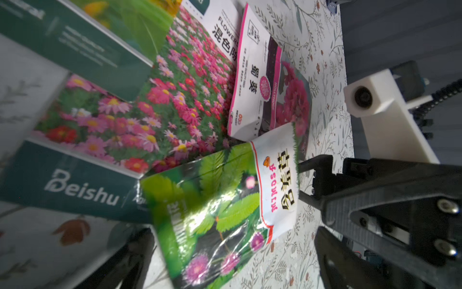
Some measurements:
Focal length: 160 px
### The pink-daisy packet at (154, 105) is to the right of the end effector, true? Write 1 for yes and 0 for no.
0

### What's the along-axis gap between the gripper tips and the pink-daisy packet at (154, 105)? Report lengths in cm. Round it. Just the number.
4

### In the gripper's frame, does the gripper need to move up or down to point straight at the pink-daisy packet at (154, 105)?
up

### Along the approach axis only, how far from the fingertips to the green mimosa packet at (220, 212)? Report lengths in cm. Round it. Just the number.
2

